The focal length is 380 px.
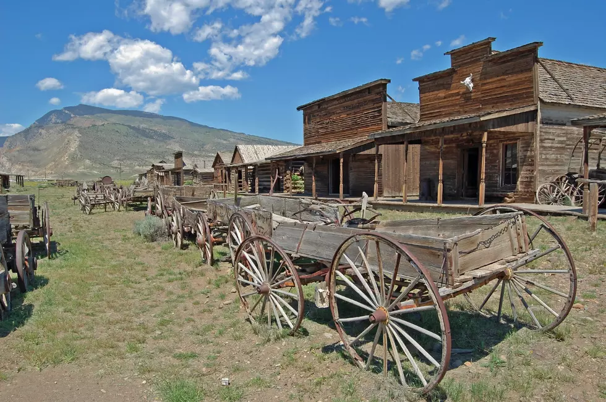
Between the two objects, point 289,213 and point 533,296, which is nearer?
point 533,296

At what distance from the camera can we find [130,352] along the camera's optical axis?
4324mm

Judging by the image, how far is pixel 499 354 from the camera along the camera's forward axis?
391cm

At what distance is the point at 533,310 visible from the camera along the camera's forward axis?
4.97m

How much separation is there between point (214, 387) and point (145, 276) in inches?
180

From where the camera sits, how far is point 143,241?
1109 cm

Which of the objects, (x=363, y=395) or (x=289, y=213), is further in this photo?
(x=289, y=213)

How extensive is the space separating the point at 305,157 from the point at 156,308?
15489 millimetres

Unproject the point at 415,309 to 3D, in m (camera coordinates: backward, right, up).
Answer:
(-3.01, 0.88, -0.85)

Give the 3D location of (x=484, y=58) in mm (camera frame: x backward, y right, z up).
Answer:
(-14258, 6726, 5271)

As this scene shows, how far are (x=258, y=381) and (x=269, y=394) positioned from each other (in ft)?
0.74

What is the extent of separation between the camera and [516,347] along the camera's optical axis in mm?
3975

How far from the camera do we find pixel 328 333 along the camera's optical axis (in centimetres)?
464

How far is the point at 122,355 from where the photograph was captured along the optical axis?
4246 mm

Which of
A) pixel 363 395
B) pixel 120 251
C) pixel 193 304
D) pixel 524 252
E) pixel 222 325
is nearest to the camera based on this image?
pixel 363 395

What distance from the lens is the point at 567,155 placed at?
1288 centimetres

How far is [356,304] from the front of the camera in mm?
3424

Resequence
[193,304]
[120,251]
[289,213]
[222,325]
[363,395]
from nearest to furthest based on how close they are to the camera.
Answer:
[363,395] → [222,325] → [193,304] → [289,213] → [120,251]

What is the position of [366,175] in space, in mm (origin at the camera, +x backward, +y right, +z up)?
(-19812, 3264, 1338)

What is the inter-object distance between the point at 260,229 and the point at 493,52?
1318 cm

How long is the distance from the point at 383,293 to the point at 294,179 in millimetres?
23287

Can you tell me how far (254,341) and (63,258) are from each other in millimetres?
6297

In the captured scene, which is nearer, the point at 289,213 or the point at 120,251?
the point at 289,213
